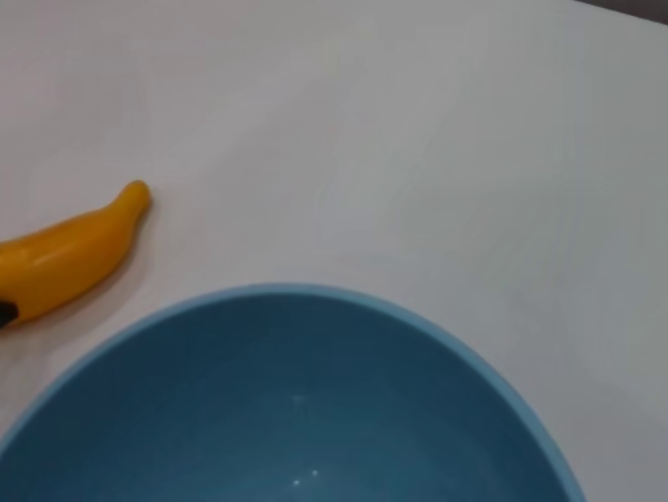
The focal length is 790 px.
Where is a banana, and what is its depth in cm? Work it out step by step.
Pixel: (40, 271)
Opposite edges: (45, 228), (73, 298)
Size in the image = √((73 - 45)² + (298 - 228)²) = 75 px
True size ≈ 3.8 cm
Depth = focal length · true size / size in the image = 790 · 3.8 / 75 = 40.0 cm
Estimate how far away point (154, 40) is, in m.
0.555
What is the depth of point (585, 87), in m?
0.462
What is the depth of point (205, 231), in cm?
41.4
